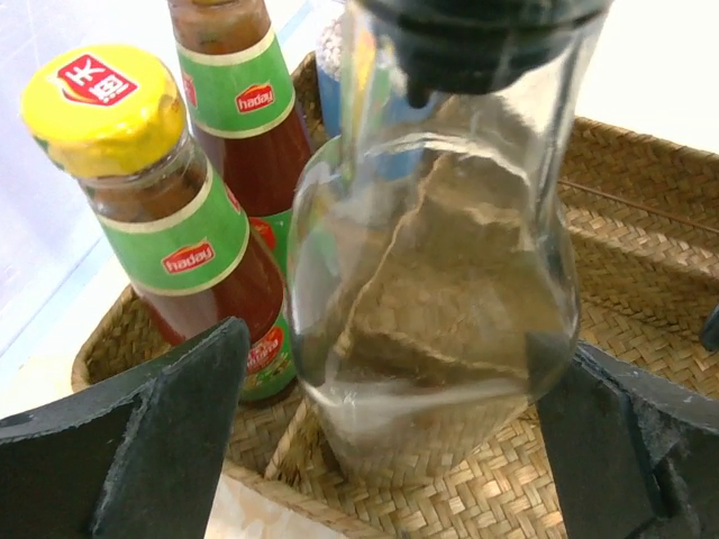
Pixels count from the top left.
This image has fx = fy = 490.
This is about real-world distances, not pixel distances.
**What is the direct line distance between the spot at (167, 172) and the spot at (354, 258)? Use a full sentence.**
The distance of the spot at (167, 172) from the spot at (354, 258) is about 65 mm.

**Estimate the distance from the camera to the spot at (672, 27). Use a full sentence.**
Measured from the camera, the spot at (672, 27) is 420 mm away.

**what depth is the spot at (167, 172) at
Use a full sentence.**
From the lens, the spot at (167, 172) is about 122 mm away.

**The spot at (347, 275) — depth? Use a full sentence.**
The distance from the camera to the spot at (347, 275) is 84 mm.

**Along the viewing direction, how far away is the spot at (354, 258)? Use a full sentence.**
The photo places the spot at (354, 258) at a depth of 83 mm.

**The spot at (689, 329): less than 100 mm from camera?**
No

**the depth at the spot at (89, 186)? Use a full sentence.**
The spot at (89, 186) lies at roughly 119 mm from the camera.

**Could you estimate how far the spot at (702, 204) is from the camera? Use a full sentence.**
Looking through the camera, the spot at (702, 204) is about 297 mm away.

